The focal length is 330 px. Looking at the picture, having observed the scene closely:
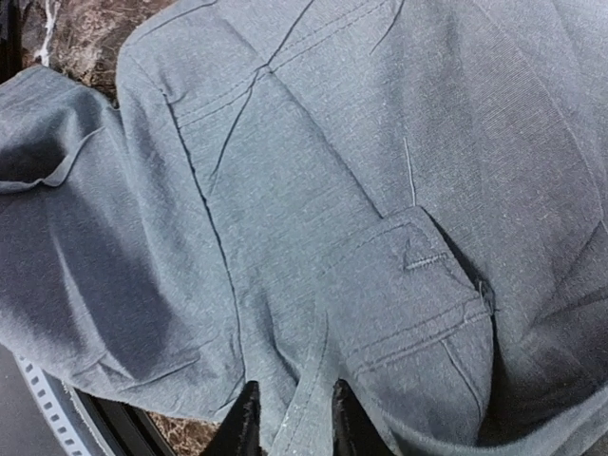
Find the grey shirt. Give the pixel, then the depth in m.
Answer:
(313, 189), 0.127 m

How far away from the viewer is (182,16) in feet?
0.458

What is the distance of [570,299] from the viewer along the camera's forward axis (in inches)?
3.34

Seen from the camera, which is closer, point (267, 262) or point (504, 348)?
point (504, 348)

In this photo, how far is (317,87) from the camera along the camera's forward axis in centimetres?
12.7

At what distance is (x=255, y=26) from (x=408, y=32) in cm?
7.2

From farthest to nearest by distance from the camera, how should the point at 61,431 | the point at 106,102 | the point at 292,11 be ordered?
the point at 61,431 > the point at 106,102 > the point at 292,11

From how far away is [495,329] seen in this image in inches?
3.82

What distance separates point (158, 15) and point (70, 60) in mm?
91

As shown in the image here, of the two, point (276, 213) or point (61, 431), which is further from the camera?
point (61, 431)

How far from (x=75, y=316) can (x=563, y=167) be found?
0.635 feet

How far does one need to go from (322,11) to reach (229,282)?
127 mm

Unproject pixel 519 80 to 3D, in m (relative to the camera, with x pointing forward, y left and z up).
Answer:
(0.090, -0.081, 0.054)

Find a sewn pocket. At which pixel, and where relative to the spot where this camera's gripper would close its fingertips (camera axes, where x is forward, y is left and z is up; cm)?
(418, 294), offset (1.3, -4.2, 2.9)

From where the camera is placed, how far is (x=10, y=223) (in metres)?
0.107

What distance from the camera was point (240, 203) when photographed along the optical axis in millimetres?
137

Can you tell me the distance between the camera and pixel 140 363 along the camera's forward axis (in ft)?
0.381

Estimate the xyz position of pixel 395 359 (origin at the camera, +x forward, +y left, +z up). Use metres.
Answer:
(0.102, -0.034, -0.045)

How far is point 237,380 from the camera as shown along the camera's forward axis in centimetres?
12.5
